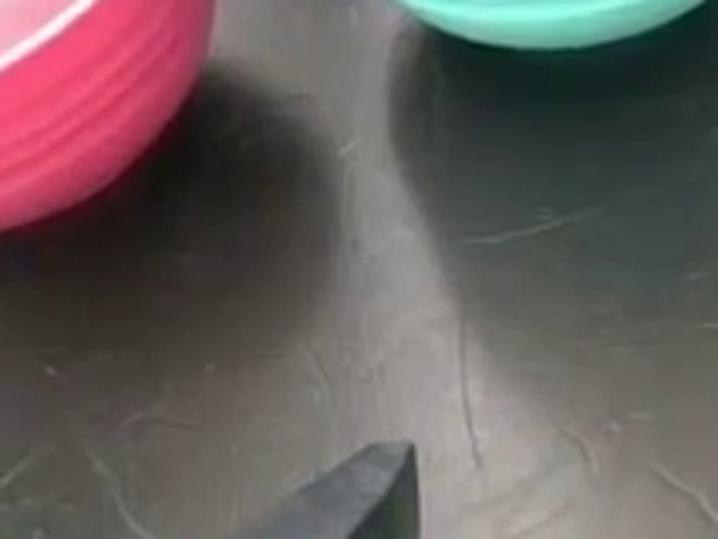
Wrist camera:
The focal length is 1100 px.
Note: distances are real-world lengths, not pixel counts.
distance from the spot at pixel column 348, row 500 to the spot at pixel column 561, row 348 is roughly 16.2 cm
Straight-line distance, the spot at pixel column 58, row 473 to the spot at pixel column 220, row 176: 9.0 cm.
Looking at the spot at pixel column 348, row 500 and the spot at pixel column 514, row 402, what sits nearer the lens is the spot at pixel column 348, row 500.
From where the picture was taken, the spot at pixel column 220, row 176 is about 31.4 cm away.
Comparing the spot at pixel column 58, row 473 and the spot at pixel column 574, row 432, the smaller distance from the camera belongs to the spot at pixel column 574, row 432.
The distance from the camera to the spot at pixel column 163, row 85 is 26.2 cm.
